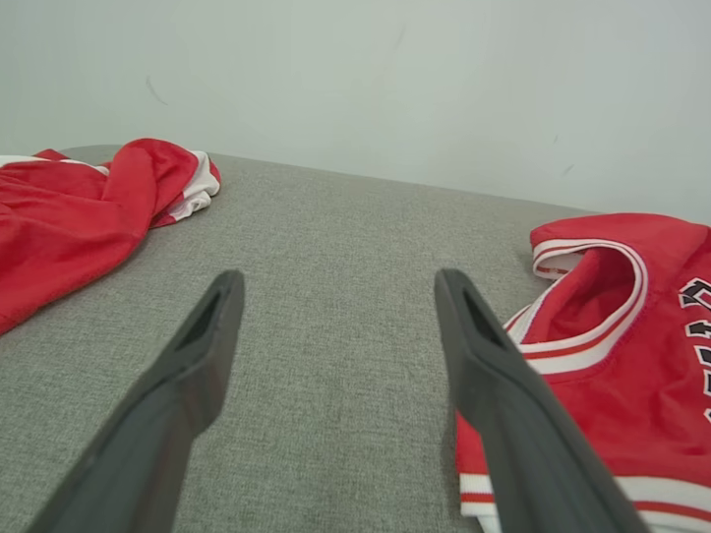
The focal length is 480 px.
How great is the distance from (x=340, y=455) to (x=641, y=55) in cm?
61.7

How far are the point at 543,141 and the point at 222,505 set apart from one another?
0.598 m

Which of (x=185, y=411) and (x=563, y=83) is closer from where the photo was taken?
(x=185, y=411)

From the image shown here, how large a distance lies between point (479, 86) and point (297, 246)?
1.306ft

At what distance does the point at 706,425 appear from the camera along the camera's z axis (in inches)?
8.83

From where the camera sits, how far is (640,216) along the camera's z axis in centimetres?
33.2

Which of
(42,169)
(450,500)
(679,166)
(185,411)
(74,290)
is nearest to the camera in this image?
(185,411)

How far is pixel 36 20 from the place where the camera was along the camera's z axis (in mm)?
554

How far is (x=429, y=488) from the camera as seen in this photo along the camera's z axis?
0.631ft

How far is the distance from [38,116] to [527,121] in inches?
25.51

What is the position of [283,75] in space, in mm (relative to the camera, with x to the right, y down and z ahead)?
(-90, -240, 588)

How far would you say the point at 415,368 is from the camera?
9.46 inches

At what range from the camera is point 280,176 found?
433 mm

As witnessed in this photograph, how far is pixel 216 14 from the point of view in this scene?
0.555 meters

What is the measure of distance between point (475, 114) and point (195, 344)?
1.957 feet

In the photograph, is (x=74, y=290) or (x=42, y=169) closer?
(x=74, y=290)

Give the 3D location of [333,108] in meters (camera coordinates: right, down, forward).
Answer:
(-0.028, -0.203, 0.608)

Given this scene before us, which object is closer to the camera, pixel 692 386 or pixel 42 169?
pixel 692 386

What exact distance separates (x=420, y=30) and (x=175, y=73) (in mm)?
307

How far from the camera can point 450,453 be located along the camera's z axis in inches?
8.09

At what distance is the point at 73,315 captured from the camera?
9.30 inches

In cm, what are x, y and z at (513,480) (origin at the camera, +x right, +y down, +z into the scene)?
(2.3, 3.1, 6.7)

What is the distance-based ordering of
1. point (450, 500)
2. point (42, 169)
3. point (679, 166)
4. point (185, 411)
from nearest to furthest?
point (185, 411) < point (450, 500) < point (42, 169) < point (679, 166)
